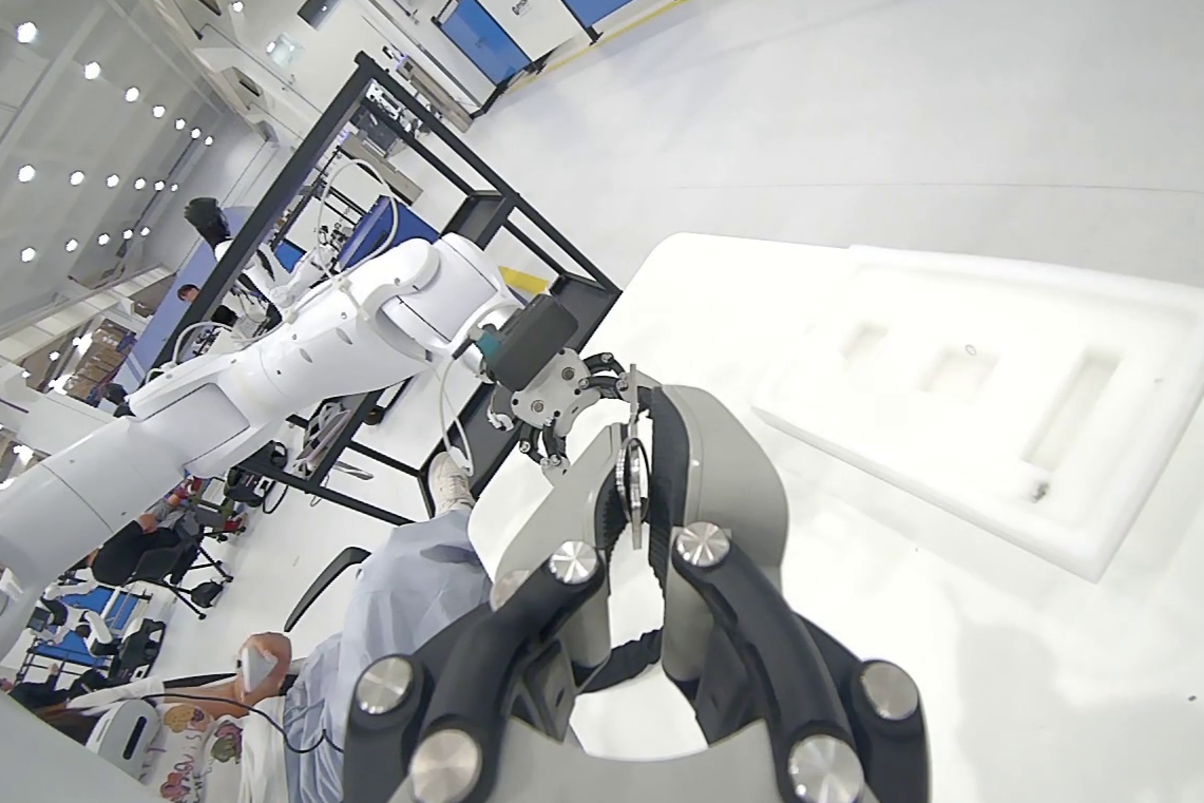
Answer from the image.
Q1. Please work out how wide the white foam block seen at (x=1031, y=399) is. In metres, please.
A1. Best guess: 0.297 metres.

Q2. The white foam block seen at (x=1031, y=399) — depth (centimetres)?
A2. Around 36.4 centimetres.

